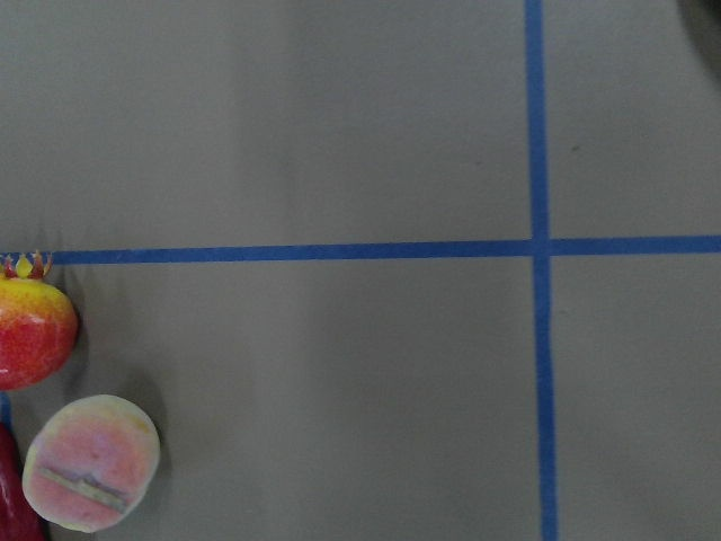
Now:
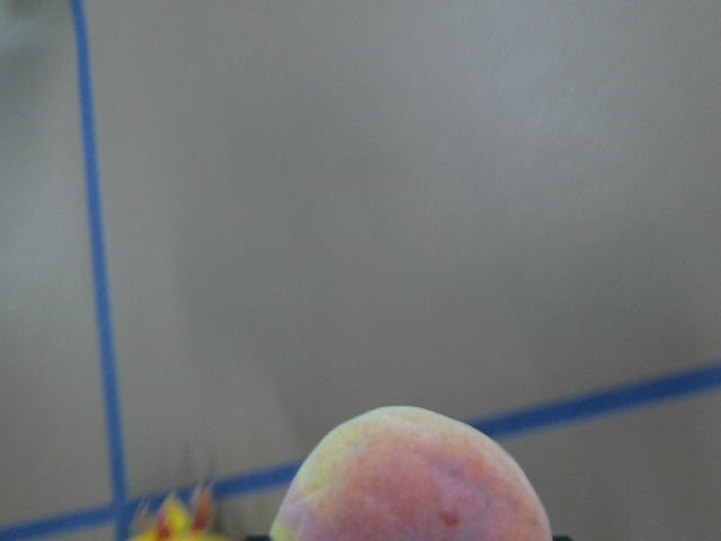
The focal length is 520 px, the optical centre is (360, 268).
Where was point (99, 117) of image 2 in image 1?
out of view
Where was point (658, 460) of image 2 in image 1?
[307, 304]
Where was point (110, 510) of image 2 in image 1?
out of view
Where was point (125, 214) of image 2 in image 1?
out of view
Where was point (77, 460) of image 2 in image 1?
out of view
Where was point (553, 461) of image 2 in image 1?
[249, 292]
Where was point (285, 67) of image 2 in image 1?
out of view
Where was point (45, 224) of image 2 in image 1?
out of view
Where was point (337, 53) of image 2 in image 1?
out of view
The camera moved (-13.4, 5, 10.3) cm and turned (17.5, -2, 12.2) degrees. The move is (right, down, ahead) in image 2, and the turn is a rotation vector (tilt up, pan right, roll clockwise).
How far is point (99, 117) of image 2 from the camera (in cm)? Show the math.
Match in image 1: out of view, so can't triangulate
Depth by eye ≈ 34.7 cm
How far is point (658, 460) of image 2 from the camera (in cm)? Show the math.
Match in image 1: (307, 304)
Lens distortion: small
With the camera's turn undone = (307, 304) rotated by (-17.5, 2, -12.2) degrees = (349, 480)
Shift in x = 349 - 658 = -309 px
Pixels from centre = 349 - 360 = -11 px
Depth = (focal length × move right - pixels from centre × move ahead) / shift = (520 × (-13.4) - (-11) × 10.3) / (-309) = (-6968 - (-113.3)) / (-309) = -6854.7 / (-309) = 22.2 cm
